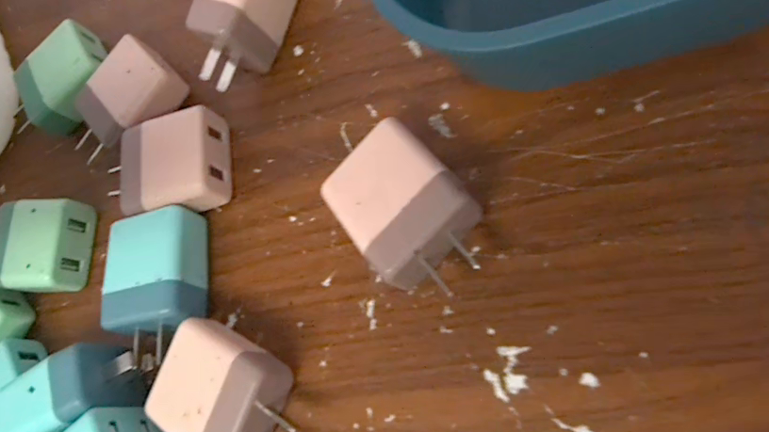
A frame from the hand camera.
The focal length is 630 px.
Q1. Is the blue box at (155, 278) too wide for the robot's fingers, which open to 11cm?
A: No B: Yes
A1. A: No

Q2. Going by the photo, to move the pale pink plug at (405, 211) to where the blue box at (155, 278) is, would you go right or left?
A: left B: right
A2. A: left

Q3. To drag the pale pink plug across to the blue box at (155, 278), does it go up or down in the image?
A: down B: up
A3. A: down

